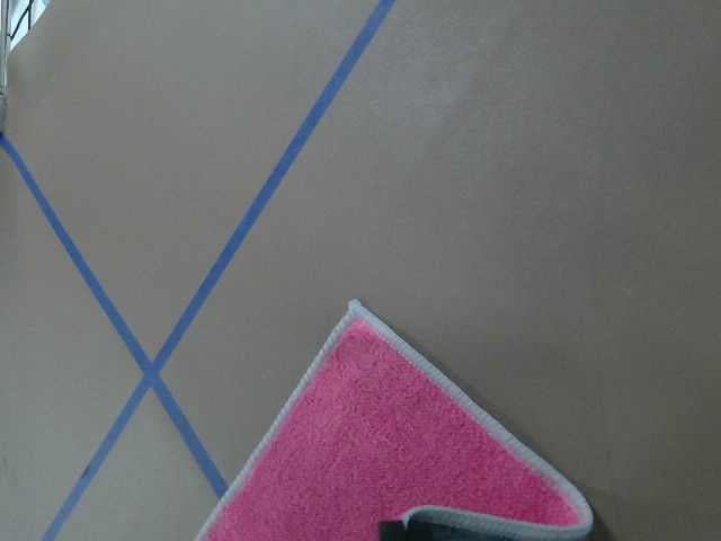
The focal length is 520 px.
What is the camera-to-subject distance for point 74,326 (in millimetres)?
410

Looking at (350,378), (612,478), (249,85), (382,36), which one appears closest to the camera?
(612,478)

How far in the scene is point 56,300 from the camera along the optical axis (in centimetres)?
43.0

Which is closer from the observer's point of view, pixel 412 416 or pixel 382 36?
pixel 412 416

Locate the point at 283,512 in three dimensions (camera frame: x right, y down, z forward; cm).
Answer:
(-4.0, 12.7, 27.0)

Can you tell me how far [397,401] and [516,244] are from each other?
9.3 cm

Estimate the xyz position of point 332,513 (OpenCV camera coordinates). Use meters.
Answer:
(-0.014, 0.120, 0.255)

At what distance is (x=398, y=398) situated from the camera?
25.0cm

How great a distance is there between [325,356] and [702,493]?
171 mm

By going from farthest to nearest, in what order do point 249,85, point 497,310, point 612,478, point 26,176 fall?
1. point 26,176
2. point 249,85
3. point 497,310
4. point 612,478

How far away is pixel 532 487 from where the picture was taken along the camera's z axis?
0.212m

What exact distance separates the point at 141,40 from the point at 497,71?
1.034 feet

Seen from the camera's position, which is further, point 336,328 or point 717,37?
point 336,328

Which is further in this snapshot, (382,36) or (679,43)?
(382,36)

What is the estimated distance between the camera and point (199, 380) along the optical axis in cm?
32.5

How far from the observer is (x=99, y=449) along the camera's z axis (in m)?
0.368

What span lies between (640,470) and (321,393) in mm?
148

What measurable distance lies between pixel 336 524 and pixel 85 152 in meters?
0.369

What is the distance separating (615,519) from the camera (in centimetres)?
19.7

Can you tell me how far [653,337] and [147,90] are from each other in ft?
1.275

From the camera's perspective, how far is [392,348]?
257 mm

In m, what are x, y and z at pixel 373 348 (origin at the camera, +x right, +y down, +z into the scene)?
(0.006, 0.040, 0.262)

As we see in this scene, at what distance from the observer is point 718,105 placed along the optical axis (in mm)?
201
